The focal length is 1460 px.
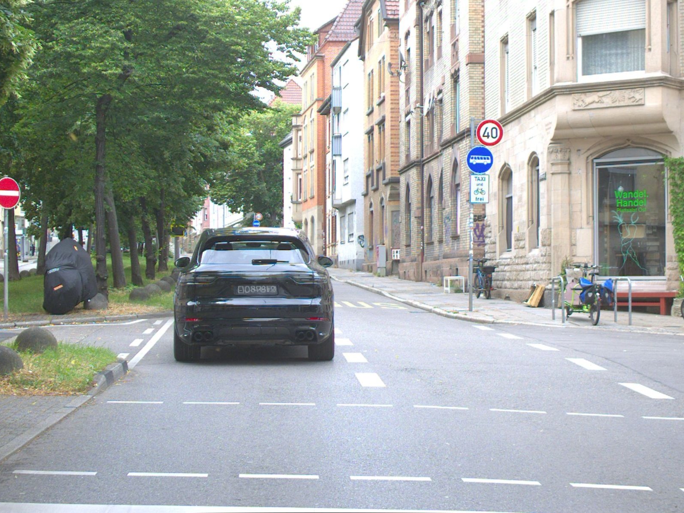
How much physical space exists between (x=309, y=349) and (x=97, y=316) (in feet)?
36.5

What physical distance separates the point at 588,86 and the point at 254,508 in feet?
82.2

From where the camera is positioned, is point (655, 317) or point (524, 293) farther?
point (524, 293)

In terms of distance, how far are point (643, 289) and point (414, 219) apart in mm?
29060

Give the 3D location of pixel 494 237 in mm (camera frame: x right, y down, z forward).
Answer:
(4667, -583, 44814)

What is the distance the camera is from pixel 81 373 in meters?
14.2

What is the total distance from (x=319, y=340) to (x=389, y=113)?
175ft

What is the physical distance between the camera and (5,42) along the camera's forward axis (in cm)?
1346

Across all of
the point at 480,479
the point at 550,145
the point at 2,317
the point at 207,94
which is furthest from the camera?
the point at 550,145

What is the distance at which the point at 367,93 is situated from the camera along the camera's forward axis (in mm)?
78177

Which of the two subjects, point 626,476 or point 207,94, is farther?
point 207,94

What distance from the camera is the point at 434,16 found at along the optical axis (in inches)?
2228

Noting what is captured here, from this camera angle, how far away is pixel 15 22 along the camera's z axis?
13.3 metres

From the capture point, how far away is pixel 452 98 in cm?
5295

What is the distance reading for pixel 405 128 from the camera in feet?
213

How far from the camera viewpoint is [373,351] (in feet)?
66.0

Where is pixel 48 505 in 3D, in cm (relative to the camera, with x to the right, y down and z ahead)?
(-166, 140, 826)

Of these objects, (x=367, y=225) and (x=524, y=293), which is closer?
(x=524, y=293)

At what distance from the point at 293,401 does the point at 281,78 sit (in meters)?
16.2

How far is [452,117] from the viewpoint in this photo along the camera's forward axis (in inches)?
2084

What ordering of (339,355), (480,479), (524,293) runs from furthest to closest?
1. (524,293)
2. (339,355)
3. (480,479)

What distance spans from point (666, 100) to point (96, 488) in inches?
957

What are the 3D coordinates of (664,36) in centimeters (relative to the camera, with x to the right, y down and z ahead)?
(682, -463, 3117)
